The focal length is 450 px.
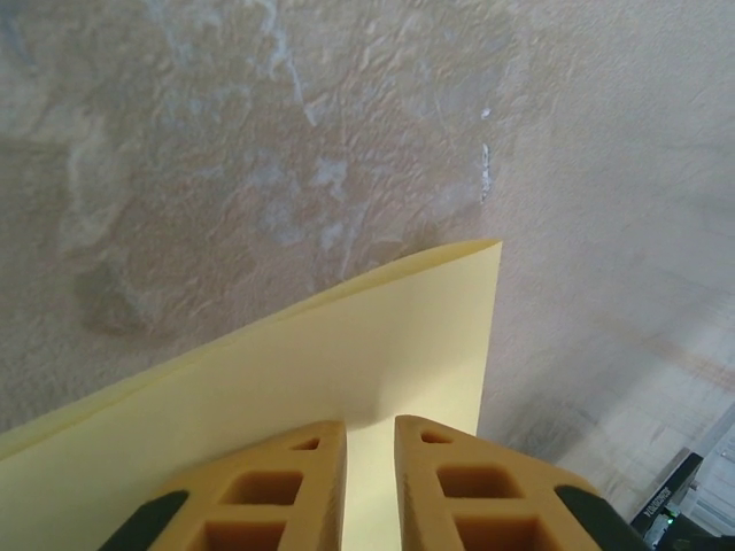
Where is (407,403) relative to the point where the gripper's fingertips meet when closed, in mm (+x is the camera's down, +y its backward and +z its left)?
(-4, -9, -9)

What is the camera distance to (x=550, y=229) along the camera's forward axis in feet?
0.379

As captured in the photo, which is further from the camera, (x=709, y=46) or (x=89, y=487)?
(x=709, y=46)

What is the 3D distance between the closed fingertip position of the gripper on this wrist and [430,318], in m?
0.028

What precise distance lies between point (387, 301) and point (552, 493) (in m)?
0.041

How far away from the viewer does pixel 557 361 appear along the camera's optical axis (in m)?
0.151

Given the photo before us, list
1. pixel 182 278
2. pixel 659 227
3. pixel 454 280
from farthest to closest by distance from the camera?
pixel 659 227
pixel 454 280
pixel 182 278

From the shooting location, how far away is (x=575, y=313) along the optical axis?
145 millimetres

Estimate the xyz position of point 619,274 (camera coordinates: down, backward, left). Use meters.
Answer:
(0.001, -0.156, -0.090)

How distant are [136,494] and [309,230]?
0.160 feet

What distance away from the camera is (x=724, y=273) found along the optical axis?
0.818 feet

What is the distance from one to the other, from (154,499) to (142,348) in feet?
0.070

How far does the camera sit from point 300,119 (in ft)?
0.206

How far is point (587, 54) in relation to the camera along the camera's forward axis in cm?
9.7

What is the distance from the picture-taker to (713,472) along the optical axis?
647mm

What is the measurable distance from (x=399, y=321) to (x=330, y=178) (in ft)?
0.113

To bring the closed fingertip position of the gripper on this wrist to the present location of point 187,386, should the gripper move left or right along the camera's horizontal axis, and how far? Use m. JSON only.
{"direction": "left", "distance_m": 0.027}

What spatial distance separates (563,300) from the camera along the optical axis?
0.445 ft

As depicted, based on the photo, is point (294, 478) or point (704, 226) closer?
point (294, 478)

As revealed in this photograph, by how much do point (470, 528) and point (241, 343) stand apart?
0.137 ft

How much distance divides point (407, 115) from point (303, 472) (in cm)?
6.0

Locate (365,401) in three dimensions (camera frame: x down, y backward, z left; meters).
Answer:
(0.027, -0.093, -0.001)

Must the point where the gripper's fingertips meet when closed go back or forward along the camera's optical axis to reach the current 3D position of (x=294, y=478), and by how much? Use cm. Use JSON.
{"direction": "back", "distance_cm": 2.3}

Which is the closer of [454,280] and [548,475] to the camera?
[548,475]

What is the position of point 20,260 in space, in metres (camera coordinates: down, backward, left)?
(-0.001, -0.049, 0.038)

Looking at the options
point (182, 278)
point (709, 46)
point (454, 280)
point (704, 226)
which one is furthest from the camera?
point (704, 226)

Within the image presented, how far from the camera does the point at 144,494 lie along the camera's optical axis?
6.9 centimetres
